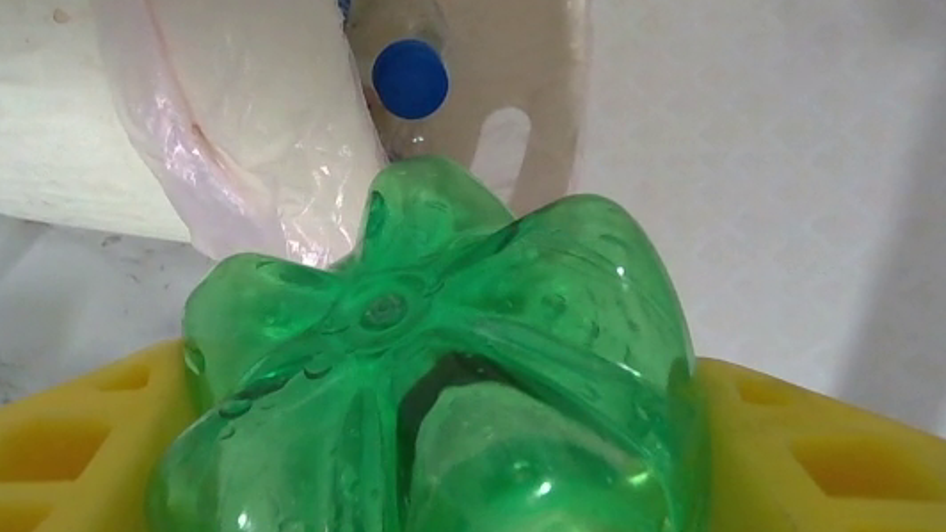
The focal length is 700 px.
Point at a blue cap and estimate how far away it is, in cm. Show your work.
Location: (411, 77)
Edges: (392, 43), (428, 114)
Size in the image = sqrt((428 - 392)**2 + (114 - 43)**2) = 80 px
Actual size ~ 3.3 cm
Depth = focal length * actual size / size in the image = 700 * 3.3 / 80 = 28.9 cm
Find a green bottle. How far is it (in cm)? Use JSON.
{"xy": [454, 419], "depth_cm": 6.5}
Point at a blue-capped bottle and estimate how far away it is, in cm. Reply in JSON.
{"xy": [395, 29], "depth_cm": 31.0}
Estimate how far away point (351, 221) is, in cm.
18.2
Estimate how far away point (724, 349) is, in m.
0.722
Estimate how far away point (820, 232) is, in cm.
70.2
